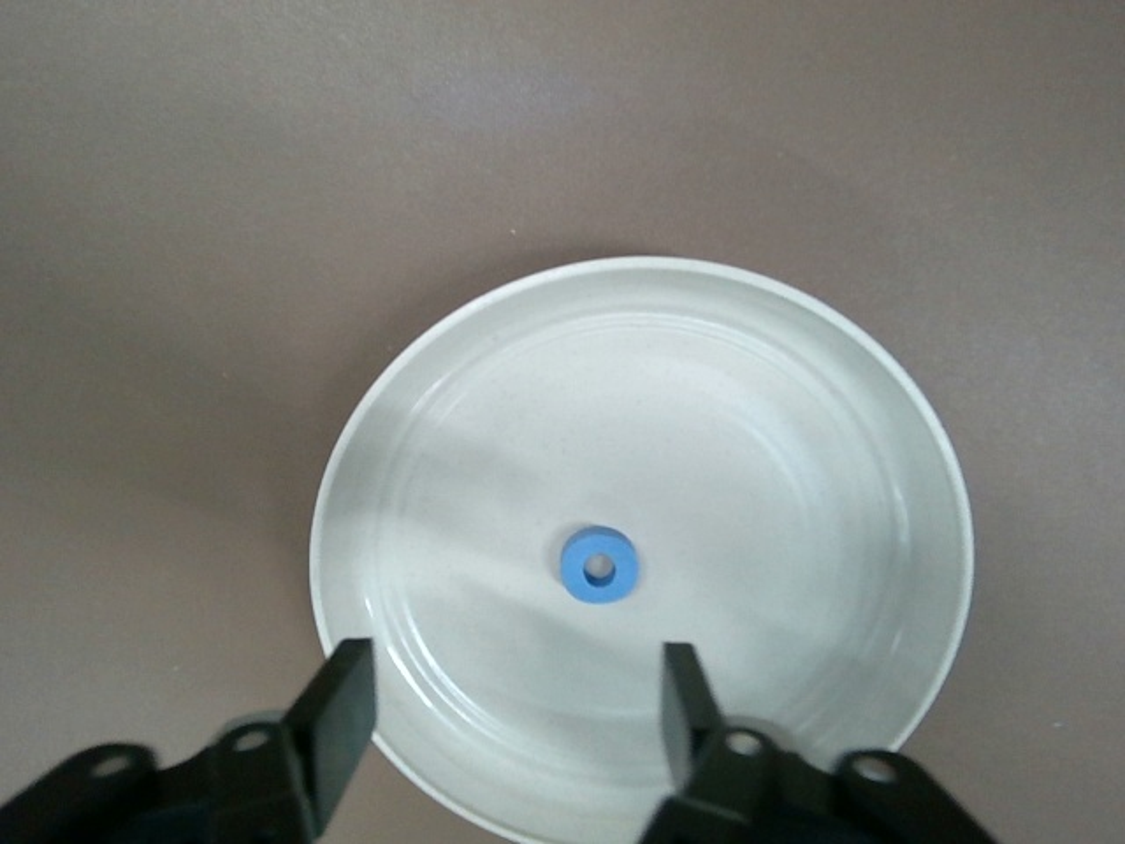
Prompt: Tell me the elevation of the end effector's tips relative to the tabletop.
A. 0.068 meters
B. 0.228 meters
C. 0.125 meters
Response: A.

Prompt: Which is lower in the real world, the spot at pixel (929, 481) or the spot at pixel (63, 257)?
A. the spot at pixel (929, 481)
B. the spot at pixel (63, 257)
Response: B.

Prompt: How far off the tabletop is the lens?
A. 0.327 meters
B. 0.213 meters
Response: B.

